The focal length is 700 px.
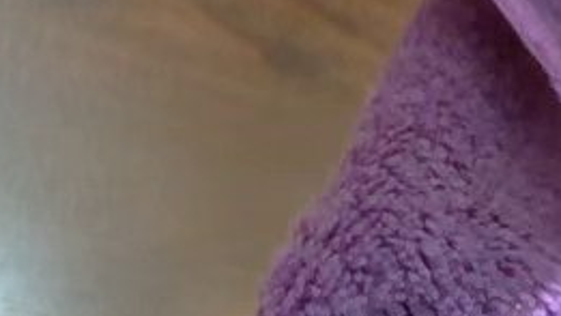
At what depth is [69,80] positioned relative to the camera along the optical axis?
0.699 ft

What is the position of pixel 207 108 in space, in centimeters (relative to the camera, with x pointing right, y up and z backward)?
(-2.4, 1.7, -23.2)

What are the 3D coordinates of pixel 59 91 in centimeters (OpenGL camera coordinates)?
(-6.8, 2.1, -21.3)

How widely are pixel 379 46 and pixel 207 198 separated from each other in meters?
0.08

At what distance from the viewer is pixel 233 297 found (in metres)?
0.27

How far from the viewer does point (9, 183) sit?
22.0cm

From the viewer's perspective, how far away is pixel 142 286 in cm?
25.1

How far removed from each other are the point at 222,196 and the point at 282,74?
4.8 centimetres

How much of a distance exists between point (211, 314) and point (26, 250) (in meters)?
0.07

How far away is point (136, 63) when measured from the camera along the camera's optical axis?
0.22 metres

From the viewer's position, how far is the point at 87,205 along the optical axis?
0.23 m

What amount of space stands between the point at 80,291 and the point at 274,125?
0.291 feet

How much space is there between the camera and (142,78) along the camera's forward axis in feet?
0.72

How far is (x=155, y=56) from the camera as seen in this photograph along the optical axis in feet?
0.72

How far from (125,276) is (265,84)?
8.4cm

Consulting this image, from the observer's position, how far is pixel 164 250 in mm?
248

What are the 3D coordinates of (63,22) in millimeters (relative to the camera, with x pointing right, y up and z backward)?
(-65, 41, -206)
